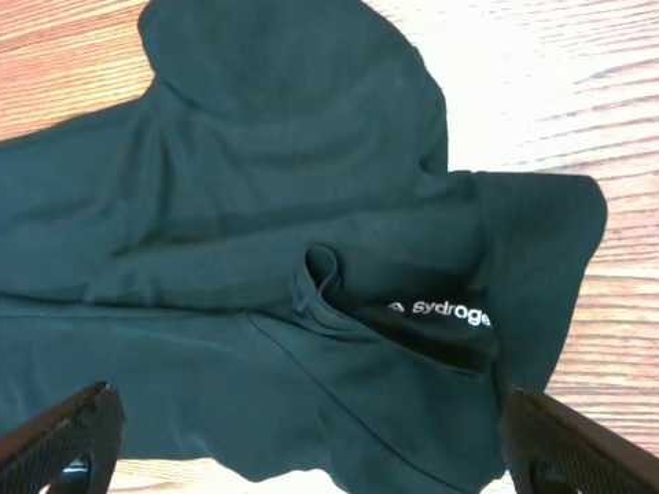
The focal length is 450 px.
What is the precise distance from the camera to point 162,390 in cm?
35.1

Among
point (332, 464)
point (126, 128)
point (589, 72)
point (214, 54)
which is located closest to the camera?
point (589, 72)

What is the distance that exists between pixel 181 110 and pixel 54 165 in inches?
5.02

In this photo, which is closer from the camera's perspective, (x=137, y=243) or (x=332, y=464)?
(x=332, y=464)

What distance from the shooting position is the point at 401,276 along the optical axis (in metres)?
0.295

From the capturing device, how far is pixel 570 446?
7.3 centimetres

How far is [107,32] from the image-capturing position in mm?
335

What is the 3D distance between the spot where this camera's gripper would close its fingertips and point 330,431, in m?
0.216

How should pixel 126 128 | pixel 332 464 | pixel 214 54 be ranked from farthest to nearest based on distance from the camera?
pixel 126 128
pixel 214 54
pixel 332 464

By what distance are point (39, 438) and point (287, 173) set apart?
259mm

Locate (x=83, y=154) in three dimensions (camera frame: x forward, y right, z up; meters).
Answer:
(0.349, -0.199, 0.075)

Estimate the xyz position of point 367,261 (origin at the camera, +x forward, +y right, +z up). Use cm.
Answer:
(30.1, 2.5, -1.0)

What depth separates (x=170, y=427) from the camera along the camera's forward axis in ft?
1.158

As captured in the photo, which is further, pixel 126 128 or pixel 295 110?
pixel 126 128

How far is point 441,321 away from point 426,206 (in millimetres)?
75

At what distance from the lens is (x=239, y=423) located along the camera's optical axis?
0.335 m

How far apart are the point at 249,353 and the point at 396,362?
0.385 ft

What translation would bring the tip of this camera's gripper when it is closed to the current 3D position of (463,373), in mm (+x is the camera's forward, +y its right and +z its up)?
(161, 80, -38)

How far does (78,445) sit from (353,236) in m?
0.239

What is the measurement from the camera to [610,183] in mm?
266

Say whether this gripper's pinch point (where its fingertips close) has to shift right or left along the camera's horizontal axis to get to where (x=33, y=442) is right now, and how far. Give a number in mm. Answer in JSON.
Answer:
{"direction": "left", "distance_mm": 40}

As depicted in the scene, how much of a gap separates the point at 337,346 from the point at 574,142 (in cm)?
18.8

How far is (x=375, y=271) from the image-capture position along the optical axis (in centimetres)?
30.0

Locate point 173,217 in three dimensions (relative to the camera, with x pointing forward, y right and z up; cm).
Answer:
(33.5, -11.9, 2.3)

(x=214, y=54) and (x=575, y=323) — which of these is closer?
(x=575, y=323)

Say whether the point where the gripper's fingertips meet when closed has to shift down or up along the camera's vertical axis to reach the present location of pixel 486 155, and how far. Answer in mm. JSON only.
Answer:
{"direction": "up", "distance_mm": 91}

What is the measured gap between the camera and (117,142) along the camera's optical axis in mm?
341
